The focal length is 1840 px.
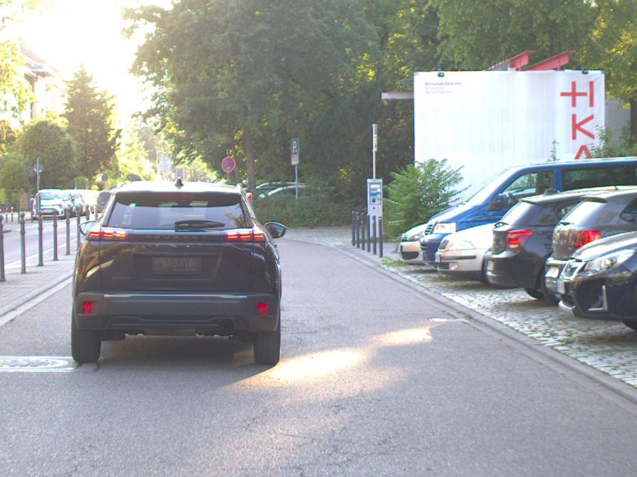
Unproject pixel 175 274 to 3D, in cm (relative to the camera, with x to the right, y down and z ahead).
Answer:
(-113, 29, 1456)

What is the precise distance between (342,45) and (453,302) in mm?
43705

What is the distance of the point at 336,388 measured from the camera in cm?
1408

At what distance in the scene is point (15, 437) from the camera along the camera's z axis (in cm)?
1123

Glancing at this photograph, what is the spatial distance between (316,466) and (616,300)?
7700 millimetres

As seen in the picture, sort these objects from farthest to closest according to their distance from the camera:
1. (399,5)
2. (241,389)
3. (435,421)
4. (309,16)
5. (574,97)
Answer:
(399,5)
(309,16)
(574,97)
(241,389)
(435,421)

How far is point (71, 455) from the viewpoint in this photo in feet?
34.4

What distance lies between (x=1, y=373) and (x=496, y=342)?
18.8 feet

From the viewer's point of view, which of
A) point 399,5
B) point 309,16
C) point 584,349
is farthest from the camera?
point 399,5

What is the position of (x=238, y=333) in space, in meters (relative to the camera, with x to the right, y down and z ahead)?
(-0.65, 0.77, 14.96)

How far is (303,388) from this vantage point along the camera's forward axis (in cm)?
1396

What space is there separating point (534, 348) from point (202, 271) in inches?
183

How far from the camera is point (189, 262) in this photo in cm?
1450

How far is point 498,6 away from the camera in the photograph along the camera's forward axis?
1988 inches

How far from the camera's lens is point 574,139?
1542 inches

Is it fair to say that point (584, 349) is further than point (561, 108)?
No

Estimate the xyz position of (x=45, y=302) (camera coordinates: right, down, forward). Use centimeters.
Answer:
(-353, 83, 2374)

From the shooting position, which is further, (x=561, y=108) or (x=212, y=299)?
(x=561, y=108)

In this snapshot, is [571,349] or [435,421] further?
[571,349]

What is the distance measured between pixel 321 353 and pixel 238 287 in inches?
106

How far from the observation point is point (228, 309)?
567 inches

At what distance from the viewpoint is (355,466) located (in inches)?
400

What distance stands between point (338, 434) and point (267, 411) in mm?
1298
